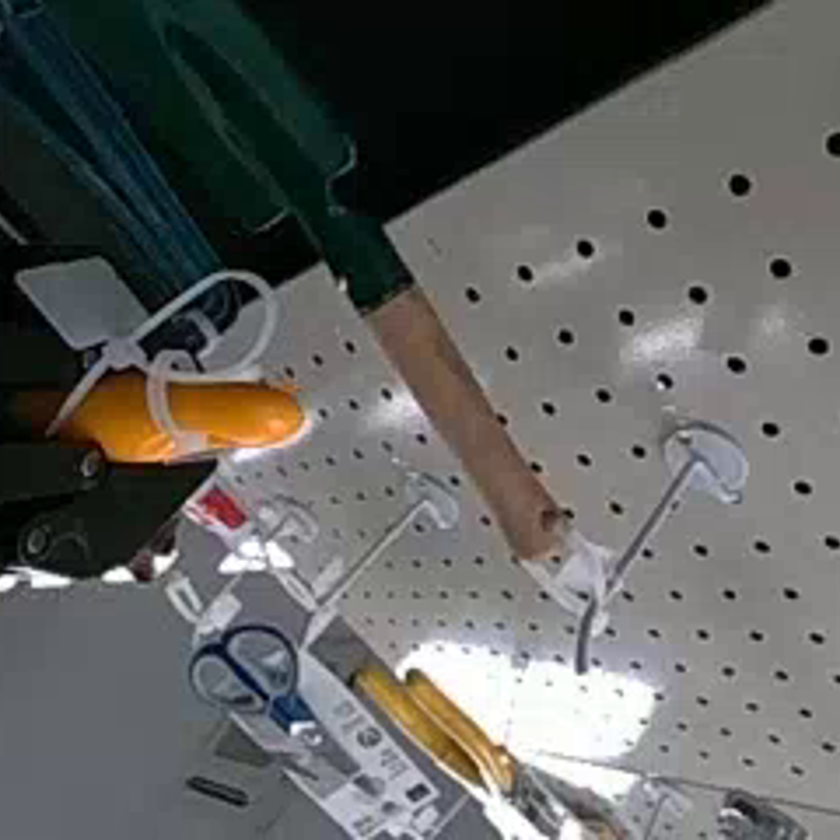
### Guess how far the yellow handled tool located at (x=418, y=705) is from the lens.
379 mm.

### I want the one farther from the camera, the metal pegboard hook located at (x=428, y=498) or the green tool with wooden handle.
The metal pegboard hook.

